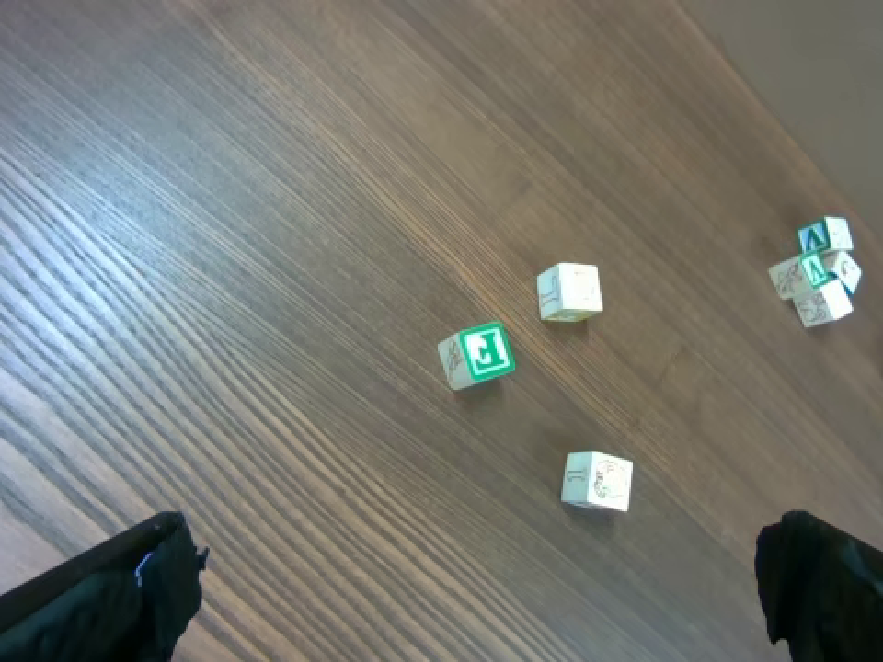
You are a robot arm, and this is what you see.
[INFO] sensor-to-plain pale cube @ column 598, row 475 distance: 34.8 cm
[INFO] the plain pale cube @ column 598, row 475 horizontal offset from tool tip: right by 6.6 cm
